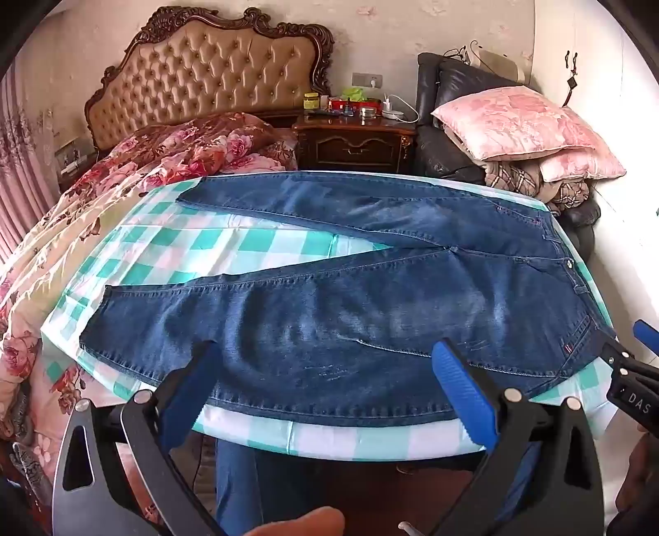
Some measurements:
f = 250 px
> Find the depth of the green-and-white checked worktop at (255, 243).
Depth: 16.3 in.
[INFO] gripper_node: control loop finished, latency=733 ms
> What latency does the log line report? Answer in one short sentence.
The log line reports a latency of 733 ms.
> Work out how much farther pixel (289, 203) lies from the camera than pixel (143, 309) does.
Looks like 6.2 in.
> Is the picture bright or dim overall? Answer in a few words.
Bright and evenly lit
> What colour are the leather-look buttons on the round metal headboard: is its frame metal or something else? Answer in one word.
Wood
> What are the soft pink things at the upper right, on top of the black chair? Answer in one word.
Pillows
